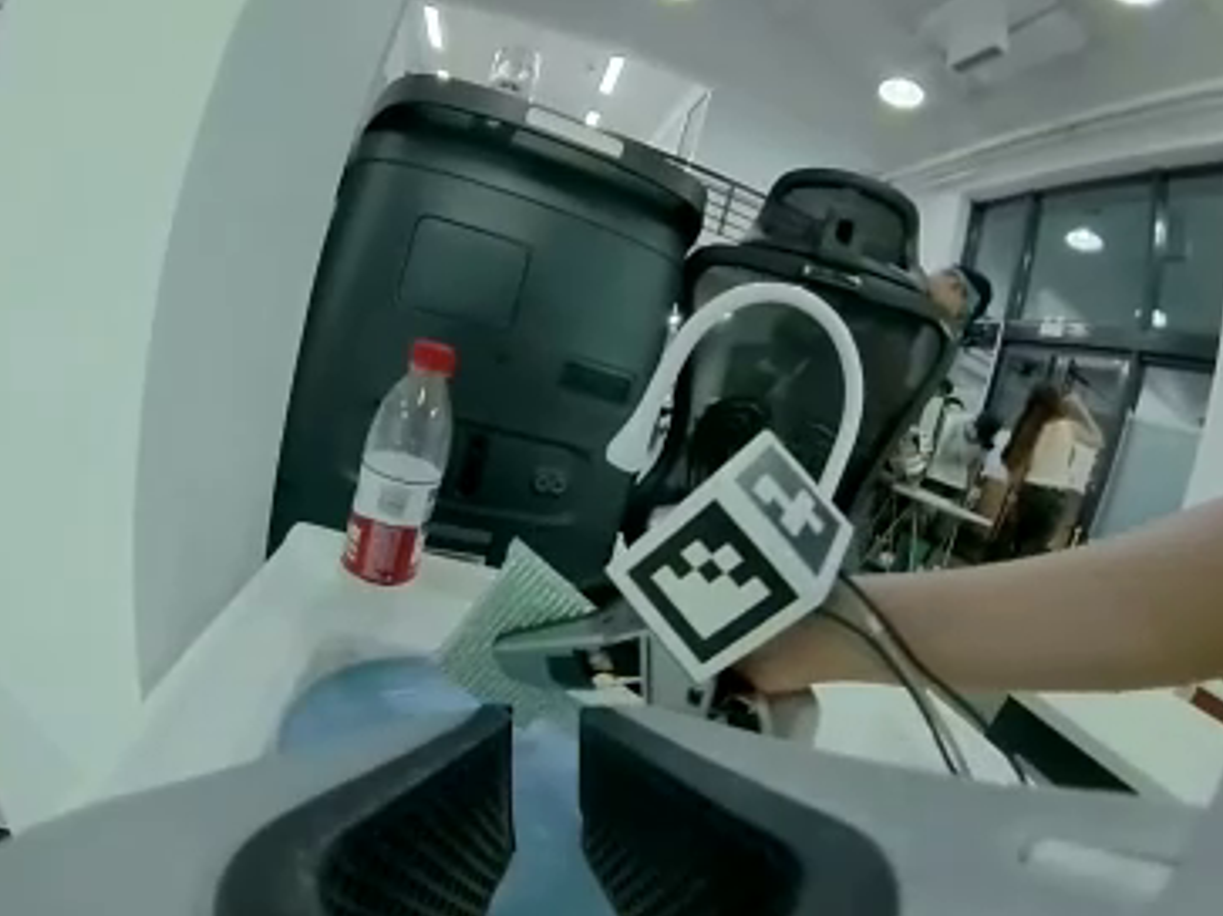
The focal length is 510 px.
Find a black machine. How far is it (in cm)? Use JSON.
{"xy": [493, 230], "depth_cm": 63.5}
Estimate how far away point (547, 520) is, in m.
0.762
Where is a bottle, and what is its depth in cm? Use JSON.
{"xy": [409, 439], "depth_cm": 37.1}
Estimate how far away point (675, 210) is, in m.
0.689
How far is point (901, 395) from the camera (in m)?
0.816
